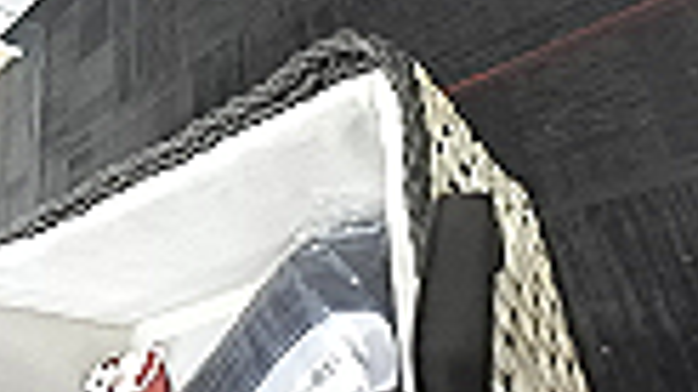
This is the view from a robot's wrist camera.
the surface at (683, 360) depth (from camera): 59.2 cm
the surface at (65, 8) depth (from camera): 177.1 cm
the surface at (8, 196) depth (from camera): 180.1 cm
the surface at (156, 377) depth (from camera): 39.6 cm
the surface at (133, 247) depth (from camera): 33.8 cm
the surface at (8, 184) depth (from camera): 182.0 cm
